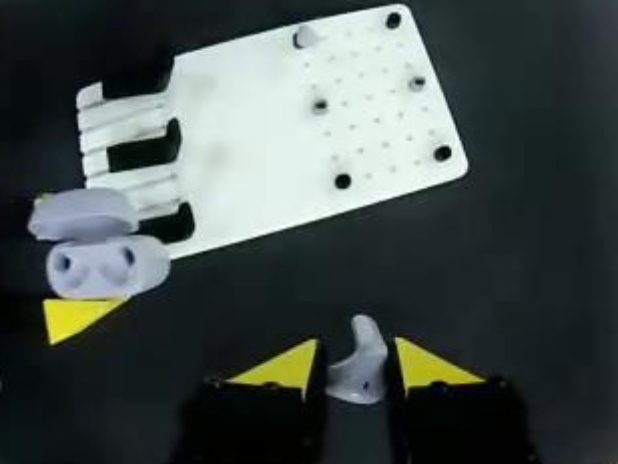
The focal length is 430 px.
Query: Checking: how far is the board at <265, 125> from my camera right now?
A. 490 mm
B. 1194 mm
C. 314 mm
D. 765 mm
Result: C.
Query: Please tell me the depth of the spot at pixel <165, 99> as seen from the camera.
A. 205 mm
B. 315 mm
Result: B.
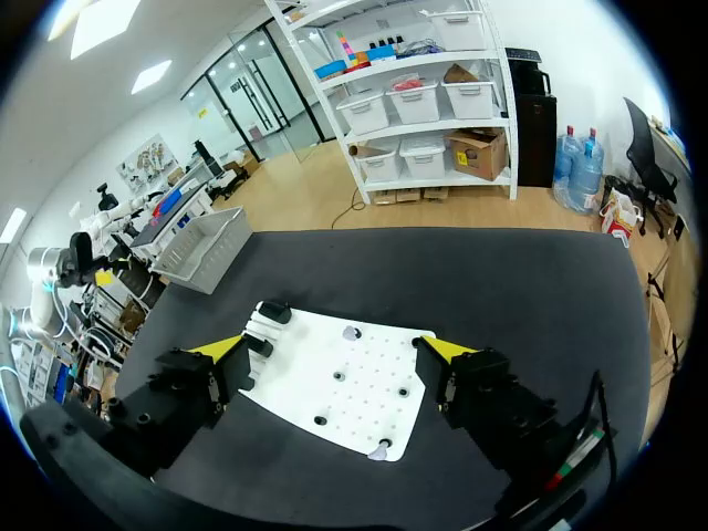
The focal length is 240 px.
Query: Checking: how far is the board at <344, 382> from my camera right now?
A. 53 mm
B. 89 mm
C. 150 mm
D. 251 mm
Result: D.
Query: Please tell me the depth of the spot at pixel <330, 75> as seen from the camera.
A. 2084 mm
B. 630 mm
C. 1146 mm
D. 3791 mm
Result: C.
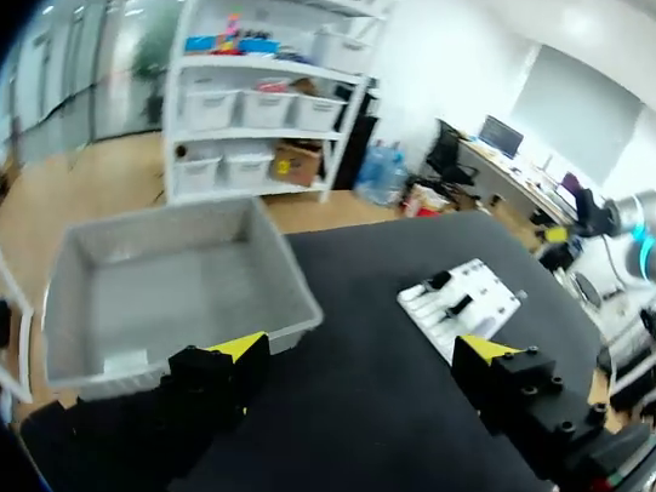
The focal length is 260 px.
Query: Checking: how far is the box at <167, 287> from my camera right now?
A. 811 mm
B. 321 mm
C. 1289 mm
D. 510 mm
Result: B.
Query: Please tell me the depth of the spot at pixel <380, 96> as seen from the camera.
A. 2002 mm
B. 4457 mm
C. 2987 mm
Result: A.
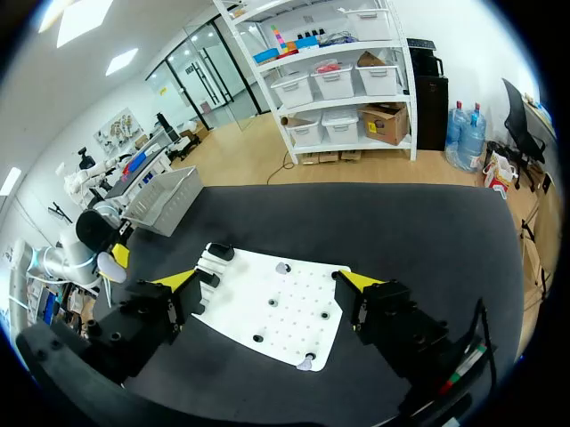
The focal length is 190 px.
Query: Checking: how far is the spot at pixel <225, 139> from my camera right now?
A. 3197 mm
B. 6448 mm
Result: A.
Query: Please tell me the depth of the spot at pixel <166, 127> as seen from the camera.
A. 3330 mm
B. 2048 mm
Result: A.
